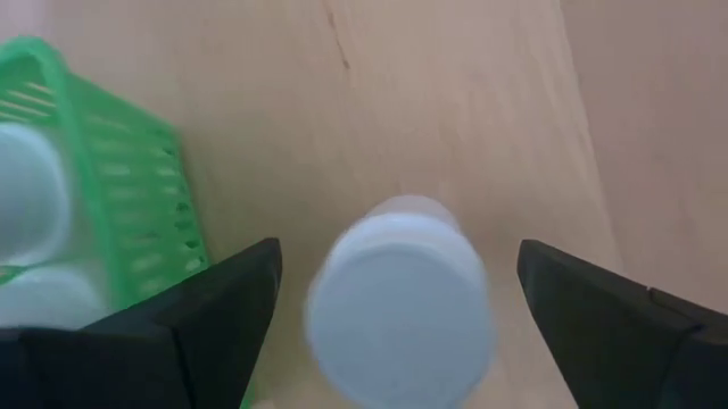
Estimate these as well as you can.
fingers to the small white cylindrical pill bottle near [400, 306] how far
about 4.0 cm
